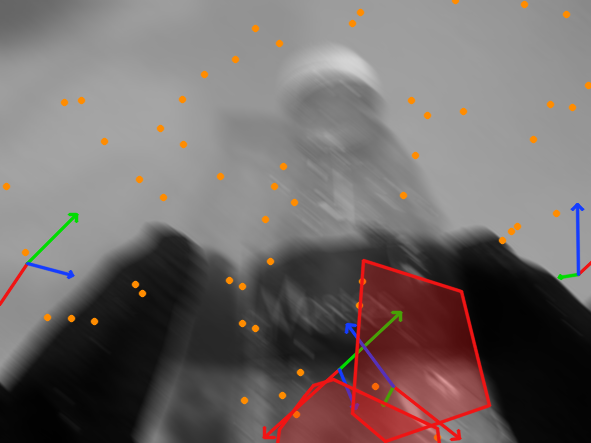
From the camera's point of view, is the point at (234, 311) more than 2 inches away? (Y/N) Y.
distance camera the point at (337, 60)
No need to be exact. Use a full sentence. From the look of it, the point at (337, 60) is 4 inches from the camera.
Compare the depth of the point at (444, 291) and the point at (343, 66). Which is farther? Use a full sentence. Given the point at (444, 291) and the point at (343, 66), the farther one from the lens is the point at (343, 66).
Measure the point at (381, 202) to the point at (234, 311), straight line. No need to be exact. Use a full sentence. distance from the point at (381, 202) to the point at (234, 311) is roughly 2 inches
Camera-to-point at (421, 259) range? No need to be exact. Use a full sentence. From the lens, the point at (421, 259) is about 3 inches away.
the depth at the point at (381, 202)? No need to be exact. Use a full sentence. The depth of the point at (381, 202) is 4 inches.
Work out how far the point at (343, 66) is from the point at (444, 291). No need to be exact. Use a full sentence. The straight-line distance between the point at (343, 66) and the point at (444, 291) is 3 inches.
